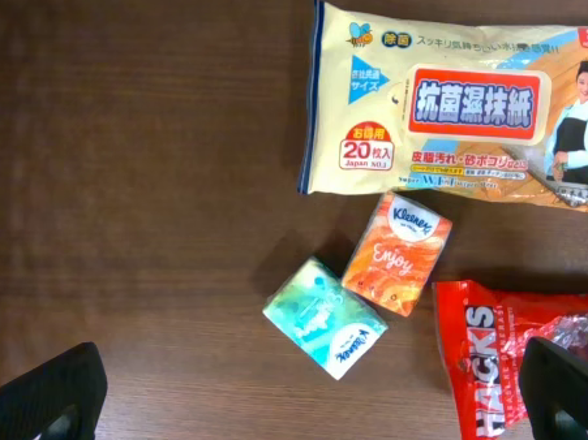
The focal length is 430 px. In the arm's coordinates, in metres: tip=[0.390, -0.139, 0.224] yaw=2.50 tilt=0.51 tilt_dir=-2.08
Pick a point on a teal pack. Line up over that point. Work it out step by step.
Teal pack: at (321, 315)
Going straight down, the gripper lands at: (334, 276)
Offset right in the picture ≈ -0.009 m
Offset up in the picture ≈ -0.028 m
Picture right, in the arm's axes = (cos(yaw), sin(yaw)) = (cos(2.50), sin(2.50)) = (-0.801, 0.598)
Picture up, in the arm's axes = (-sin(yaw), cos(yaw)) = (-0.598, -0.801)
Move = offset right × picture right + offset up × picture up = -0.009 × (-0.801, 0.598) + (-0.028) × (-0.598, -0.801) = (0.024, 0.017) m
Goal = tip + move = (0.390, -0.139) + (0.024, 0.017) = (0.414, -0.122) m
Length of the move = √(0.024² + 0.017²) = 0.029 m
Lined up before moving (within 0.02 m)? 0.029 ≥ 0.02, so no
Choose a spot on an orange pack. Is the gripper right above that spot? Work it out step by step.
Orange pack: at (406, 237)
Going straight down, the gripper lands at: (334, 276)
Offset right in the picture ≈ 0.050 m
Offset up in the picture ≈ 0.027 m
Picture right, in the arm's axes = (cos(yaw), sin(yaw)) = (cos(2.50), sin(2.50)) = (-0.801, 0.598)
Picture up, in the arm's axes = (-sin(yaw), cos(yaw)) = (-0.598, -0.801)
Move = offset right × picture right + offset up × picture up = 0.050 × (-0.801, 0.598) + 0.027 × (-0.598, -0.801) = (-0.056, 0.008) m
Goal = tip + move = (0.390, -0.139) + (-0.056, 0.008) = (0.334, -0.131) m
Length of the move = √((-0.056)² + 0.008²) = 0.057 m
Lined up (within 0.02 m)? 0.057 ≥ 0.02, so no
